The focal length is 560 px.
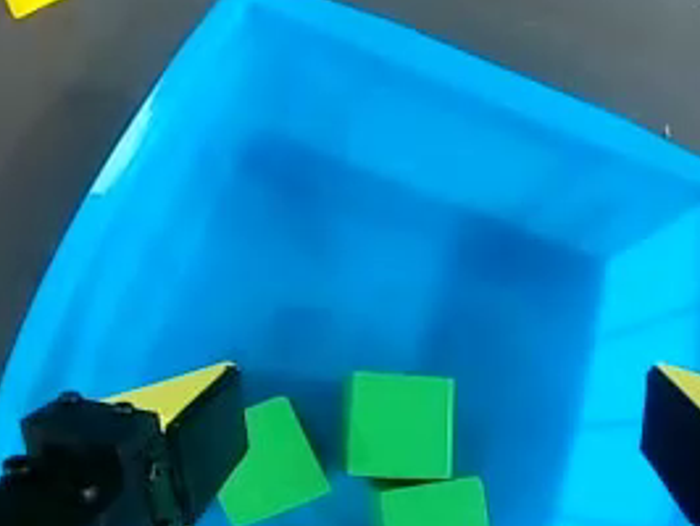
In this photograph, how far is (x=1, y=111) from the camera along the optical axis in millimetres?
202

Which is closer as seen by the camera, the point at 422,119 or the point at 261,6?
the point at 261,6

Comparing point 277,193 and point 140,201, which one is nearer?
point 140,201

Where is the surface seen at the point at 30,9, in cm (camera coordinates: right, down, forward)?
(-16.0, -11.0, 21.5)

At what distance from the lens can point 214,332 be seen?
7.29 inches

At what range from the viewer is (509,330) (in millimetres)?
195

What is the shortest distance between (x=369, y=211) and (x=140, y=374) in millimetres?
100

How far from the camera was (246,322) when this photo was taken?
0.615 feet

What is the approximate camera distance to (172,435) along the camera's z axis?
0.270 ft

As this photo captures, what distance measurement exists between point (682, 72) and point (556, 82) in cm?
8.7

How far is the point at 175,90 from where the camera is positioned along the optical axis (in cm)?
13.7

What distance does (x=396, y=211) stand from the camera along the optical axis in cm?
20.4

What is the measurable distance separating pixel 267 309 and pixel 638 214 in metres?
0.13

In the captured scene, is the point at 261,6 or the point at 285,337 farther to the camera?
the point at 285,337

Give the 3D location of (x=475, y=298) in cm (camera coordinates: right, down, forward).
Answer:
(4.5, 1.3, 19.8)

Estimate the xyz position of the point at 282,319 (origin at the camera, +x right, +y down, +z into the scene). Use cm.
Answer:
(-2.3, 1.9, 18.9)

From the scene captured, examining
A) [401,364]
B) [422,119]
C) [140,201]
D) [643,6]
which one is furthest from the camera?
[643,6]

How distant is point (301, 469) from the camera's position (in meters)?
0.15

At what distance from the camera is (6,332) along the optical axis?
178 millimetres

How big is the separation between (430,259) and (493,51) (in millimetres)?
109

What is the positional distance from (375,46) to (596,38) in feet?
0.54

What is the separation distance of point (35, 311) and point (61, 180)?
101 mm

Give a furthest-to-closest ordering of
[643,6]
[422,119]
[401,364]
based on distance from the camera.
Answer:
[643,6], [401,364], [422,119]
